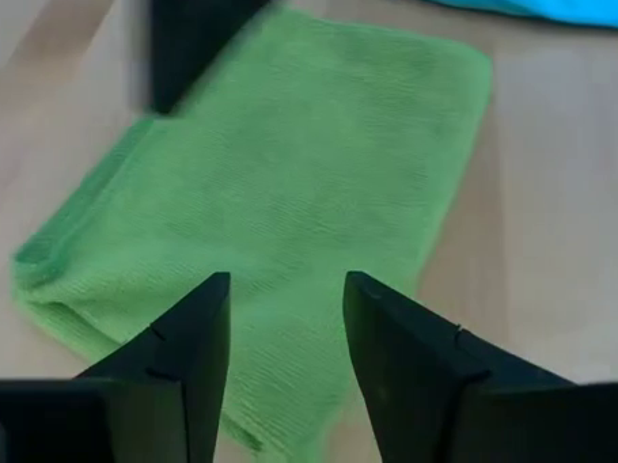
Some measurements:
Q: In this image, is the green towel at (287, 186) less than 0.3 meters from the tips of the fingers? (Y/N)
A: Y.
